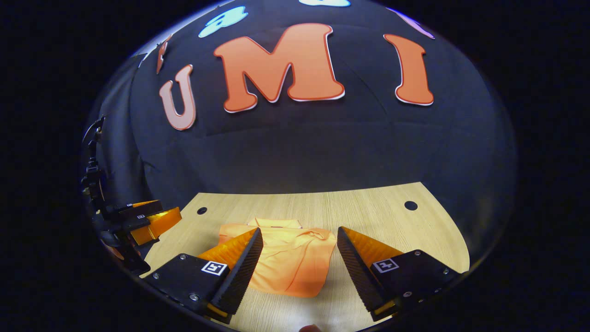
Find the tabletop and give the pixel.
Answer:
(368, 207)

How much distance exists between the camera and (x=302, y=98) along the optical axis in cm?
34.8

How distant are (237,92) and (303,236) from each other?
493 mm

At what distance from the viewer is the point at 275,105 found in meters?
0.368

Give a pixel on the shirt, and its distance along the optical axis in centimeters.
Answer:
[286,263], 26.9 centimeters

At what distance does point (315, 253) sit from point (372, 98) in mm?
466

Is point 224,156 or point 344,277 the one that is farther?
point 224,156

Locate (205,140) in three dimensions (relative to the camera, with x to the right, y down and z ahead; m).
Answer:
(-0.333, -0.123, 0.465)

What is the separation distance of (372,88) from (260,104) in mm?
315

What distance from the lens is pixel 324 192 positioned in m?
0.522

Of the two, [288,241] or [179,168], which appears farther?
[179,168]

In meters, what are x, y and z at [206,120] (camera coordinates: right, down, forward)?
(-0.308, -0.193, 0.422)

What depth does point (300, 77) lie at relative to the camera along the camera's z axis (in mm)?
315

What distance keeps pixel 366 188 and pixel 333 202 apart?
142mm

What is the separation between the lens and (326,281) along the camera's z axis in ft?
0.706

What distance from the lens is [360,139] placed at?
0.392 m

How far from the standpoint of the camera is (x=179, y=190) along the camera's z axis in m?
0.609

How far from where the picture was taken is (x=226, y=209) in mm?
497

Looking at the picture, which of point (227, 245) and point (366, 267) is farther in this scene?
point (227, 245)
